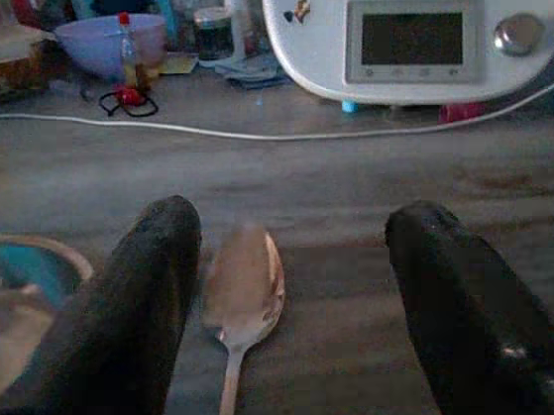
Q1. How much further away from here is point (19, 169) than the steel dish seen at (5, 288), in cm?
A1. 13.1 cm

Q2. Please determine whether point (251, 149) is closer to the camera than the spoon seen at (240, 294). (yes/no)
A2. No

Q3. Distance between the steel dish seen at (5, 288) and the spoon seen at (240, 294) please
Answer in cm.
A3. 11.6 cm

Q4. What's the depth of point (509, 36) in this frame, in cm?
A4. 35.1 cm

